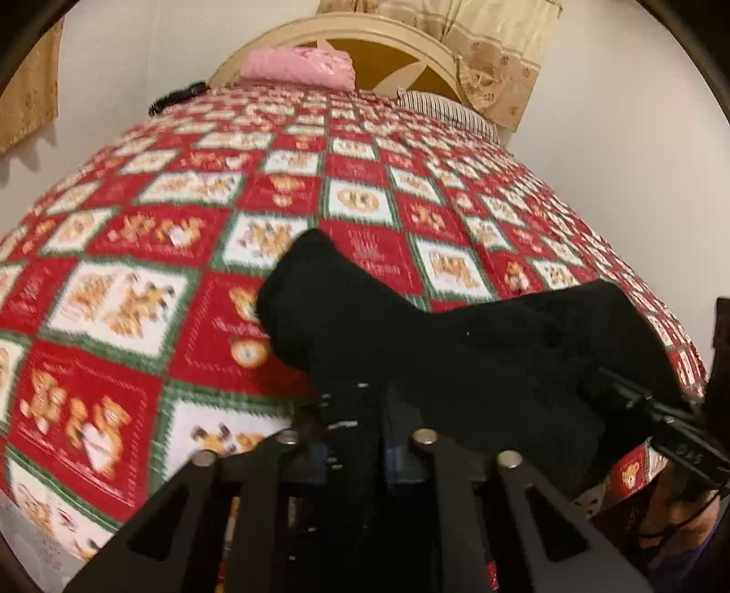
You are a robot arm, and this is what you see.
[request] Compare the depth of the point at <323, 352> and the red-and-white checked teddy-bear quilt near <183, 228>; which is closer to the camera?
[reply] the point at <323, 352>
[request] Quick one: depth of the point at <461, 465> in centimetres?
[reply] about 6.4 centimetres
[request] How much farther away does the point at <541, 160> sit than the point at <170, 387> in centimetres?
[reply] about 144.8 centimetres
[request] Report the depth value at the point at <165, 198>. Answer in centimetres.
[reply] about 25.2 centimetres
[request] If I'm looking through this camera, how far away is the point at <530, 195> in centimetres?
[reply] about 62.3 centimetres
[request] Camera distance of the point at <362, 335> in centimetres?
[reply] about 14.2 centimetres
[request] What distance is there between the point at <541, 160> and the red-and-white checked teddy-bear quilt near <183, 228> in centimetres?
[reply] about 237.3 centimetres
